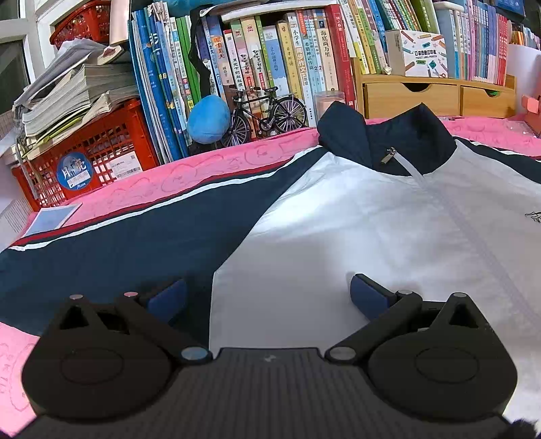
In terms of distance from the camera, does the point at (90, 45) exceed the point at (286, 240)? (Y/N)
Y.
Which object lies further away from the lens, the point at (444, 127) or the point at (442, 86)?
The point at (442, 86).
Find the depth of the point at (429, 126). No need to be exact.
0.27 metres.
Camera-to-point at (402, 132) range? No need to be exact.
0.30 metres.
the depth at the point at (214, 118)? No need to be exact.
0.35 metres.
